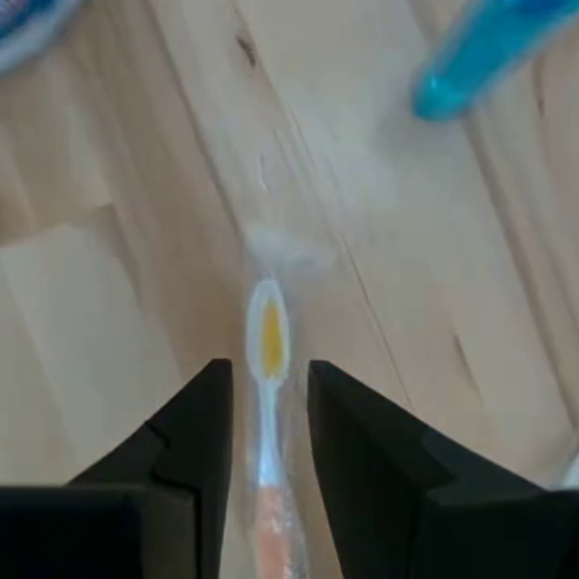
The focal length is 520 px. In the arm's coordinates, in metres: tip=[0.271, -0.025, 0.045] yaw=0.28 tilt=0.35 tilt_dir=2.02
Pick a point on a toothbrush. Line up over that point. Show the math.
Toothbrush: at (269, 351)
Spot straight below the gripper: (265, 346)
Offset right in the picture ~ 0.001 m
Offset up in the picture ~ -0.002 m
Picture right, in the arm's axes = (cos(yaw), sin(yaw)) = (cos(0.28), sin(0.28)) = (0.961, 0.276)
Picture up, in the arm's axes = (-sin(yaw), cos(yaw)) = (-0.276, 0.961)
Move = offset right * picture right + offset up * picture up = 0.001 * (0.961, 0.276) + (-0.002) * (-0.276, 0.961) = (0.002, -0.002) m
New position = tip + move = (0.271, -0.025) + (0.002, -0.002) = (0.273, -0.027) m
Distance to move = sqrt(0.002**2 + (-0.002)**2) = 0.003 m
Lined up before moving (within 0.02 m)? 0.003 < 0.02, so yes
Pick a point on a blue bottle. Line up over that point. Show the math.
Blue bottle: at (504, 29)
Spot straight below the gripper: (265, 346)
Offset right in the picture ~ 0.049 m
Offset up in the picture ~ 0.074 m
Picture right, in the arm's axes = (cos(yaw), sin(yaw)) = (cos(0.28), sin(0.28)) = (0.961, 0.276)
Picture up, in the arm's axes = (-sin(yaw), cos(yaw)) = (-0.276, 0.961)
Move = offset right * picture right + offset up * picture up = 0.049 * (0.961, 0.276) + 0.074 * (-0.276, 0.961) = (0.027, 0.085) m
New position = tip + move = (0.271, -0.025) + (0.027, 0.085) = (0.298, 0.060) m
Distance to move = sqrt(0.027**2 + 0.085**2) = 0.089 m
Lined up before moving (within 0.02 m)? 0.089 >= 0.02, so no
